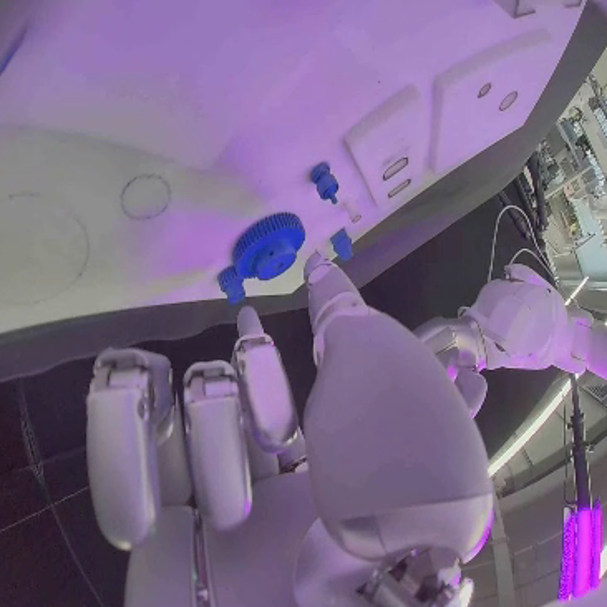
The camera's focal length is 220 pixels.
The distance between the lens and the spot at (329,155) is 13.0 cm.
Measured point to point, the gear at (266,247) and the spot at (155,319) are 11.9 cm apart.
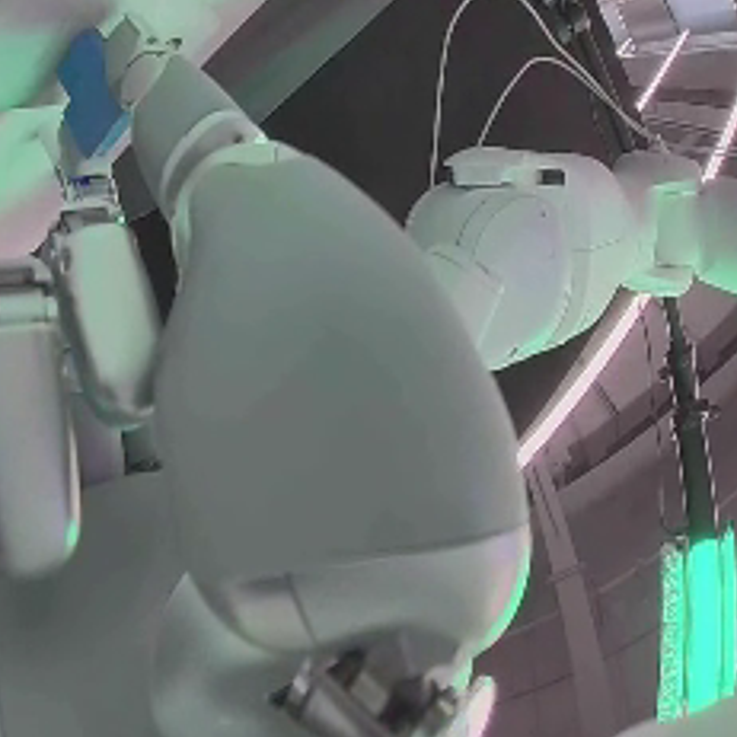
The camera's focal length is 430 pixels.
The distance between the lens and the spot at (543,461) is 303.9 cm.
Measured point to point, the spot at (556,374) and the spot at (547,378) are 4.3 cm apart.
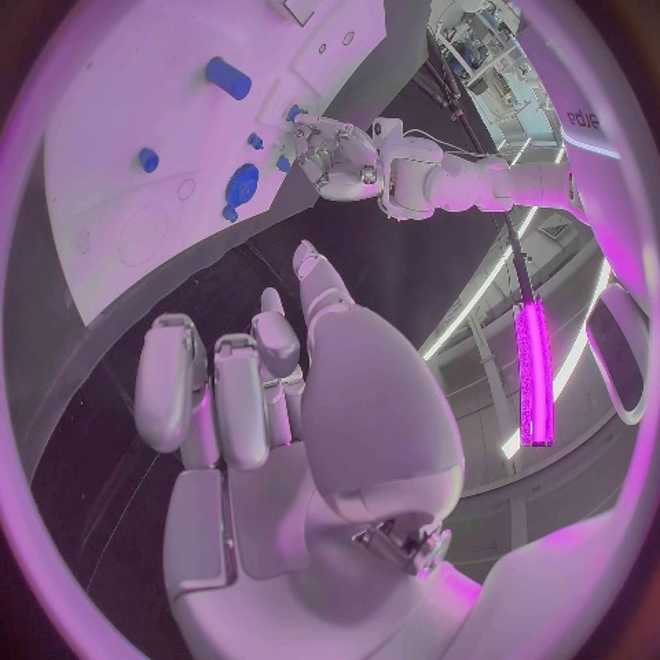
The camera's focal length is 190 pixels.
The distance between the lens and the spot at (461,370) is 240.3 cm.
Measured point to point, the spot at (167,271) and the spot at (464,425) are 335.2 cm apart.
